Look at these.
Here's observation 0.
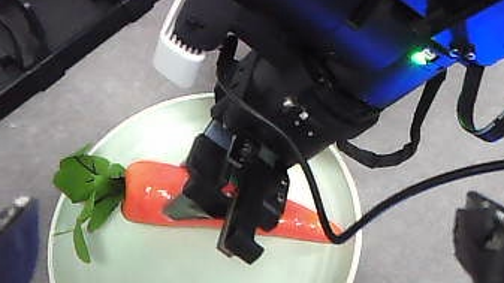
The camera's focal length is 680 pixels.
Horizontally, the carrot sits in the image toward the left.
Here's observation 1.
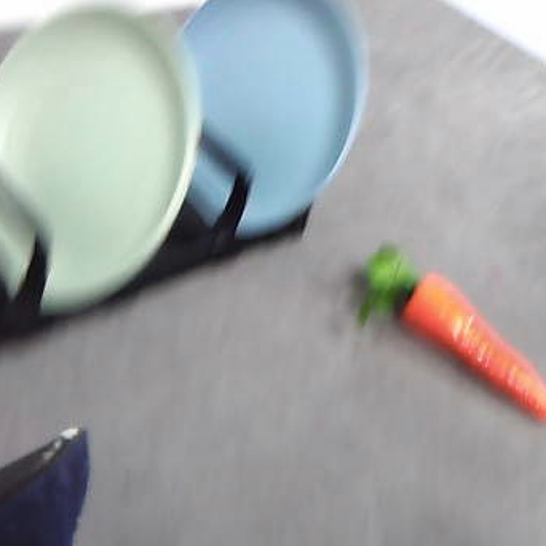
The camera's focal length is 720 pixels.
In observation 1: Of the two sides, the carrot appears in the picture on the right.
